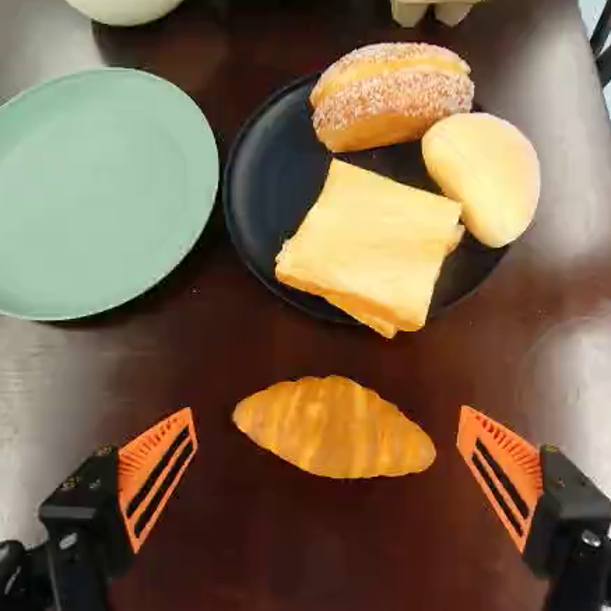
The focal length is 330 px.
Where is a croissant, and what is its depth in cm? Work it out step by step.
Position in the image: (327, 425)
Opposite edges: (261, 391), (418, 470)
Size in the image = √((418 - 261)² + (470 - 391)²) = 176 px
True size ≈ 12.1 cm
Distance = focal length · true size / size in the image = 330 · 12.1 / 176 = 22.7 cm
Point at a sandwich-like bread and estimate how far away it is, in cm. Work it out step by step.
Position in the image: (483, 162)
Opposite edges: (451, 116), (526, 226)
Size in the image = √((526 - 451)² + (226 - 116)²) = 133 px
True size ≈ 10.3 cm
Distance = focal length · true size / size in the image = 330 · 10.3 / 133 = 25.6 cm
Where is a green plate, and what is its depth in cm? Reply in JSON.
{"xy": [78, 195], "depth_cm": 29.6}
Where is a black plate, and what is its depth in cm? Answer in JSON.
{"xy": [277, 165], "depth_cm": 30.4}
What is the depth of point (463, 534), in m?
0.239
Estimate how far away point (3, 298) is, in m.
0.272
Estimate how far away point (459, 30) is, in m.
0.343
